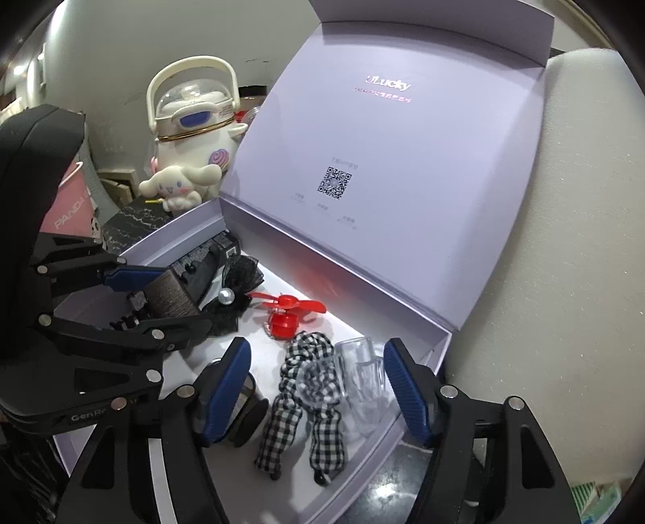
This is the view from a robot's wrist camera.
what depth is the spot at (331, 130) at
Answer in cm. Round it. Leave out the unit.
16
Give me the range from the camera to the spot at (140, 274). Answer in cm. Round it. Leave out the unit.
13
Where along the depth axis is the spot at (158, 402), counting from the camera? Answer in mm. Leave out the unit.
67
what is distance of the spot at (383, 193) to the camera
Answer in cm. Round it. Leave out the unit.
14
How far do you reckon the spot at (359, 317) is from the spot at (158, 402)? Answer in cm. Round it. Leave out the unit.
14
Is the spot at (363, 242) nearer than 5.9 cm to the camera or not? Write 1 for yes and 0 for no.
0
